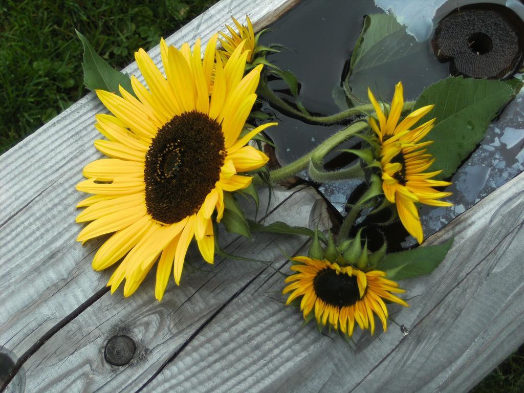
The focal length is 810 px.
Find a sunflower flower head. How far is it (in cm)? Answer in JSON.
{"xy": [169, 162], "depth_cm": 50.9}
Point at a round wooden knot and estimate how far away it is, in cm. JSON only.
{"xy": [119, 350], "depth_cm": 52.8}
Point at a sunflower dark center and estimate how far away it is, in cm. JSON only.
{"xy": [182, 166], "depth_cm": 50.1}
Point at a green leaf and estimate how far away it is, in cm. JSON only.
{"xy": [460, 117], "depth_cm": 53.0}
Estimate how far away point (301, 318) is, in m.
0.544
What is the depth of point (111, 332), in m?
0.533
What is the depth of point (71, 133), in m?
0.576
